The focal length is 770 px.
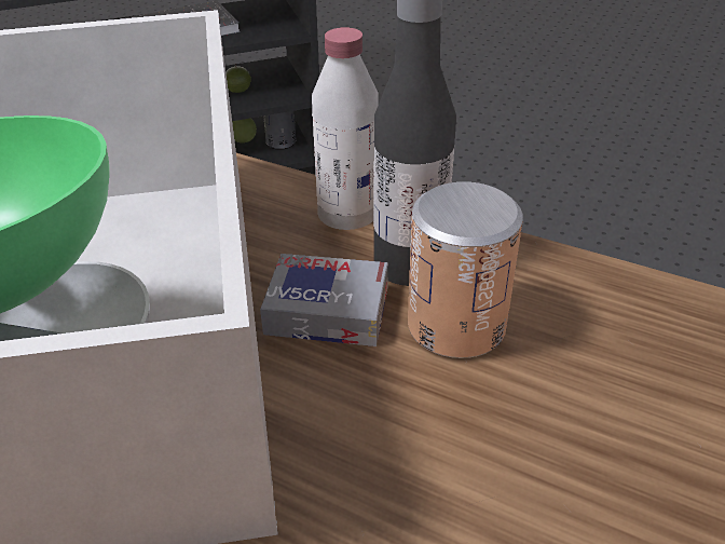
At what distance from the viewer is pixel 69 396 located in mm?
356

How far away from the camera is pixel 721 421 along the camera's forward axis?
1.719ft

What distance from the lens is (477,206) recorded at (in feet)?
1.728

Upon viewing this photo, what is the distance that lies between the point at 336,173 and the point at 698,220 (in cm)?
150.5

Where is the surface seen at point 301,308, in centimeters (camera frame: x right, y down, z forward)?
(-4.5, 2.7, 57.1)

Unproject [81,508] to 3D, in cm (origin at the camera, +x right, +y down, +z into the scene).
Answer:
(-15.2, 12.8, 41.0)

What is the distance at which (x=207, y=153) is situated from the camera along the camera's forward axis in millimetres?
725

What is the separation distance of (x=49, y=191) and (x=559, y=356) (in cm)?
37.6

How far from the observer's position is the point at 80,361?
344mm

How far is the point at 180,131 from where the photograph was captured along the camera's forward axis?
2.315 ft

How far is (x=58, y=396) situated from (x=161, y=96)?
0.392 meters

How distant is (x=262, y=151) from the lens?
1.861 meters

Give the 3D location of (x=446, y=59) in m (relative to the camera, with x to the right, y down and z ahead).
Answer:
(0.284, -0.723, 2.648)

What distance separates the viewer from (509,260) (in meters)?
0.522

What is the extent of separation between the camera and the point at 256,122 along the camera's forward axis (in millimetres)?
1976

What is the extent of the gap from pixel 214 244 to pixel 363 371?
19.9cm
